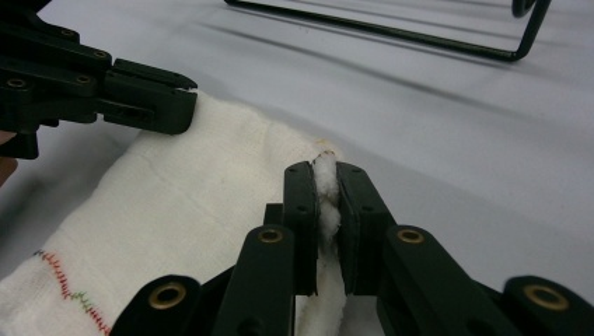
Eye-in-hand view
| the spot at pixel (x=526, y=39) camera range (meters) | 0.12 |
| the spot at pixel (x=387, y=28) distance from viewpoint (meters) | 0.16 |
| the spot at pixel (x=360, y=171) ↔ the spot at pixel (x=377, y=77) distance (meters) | 0.08 |
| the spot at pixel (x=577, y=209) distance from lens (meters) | 0.10 |
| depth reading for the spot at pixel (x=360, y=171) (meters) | 0.09 |
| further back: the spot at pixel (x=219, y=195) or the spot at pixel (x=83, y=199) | spot at pixel (x=83, y=199) |
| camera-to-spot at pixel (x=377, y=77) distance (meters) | 0.15 |
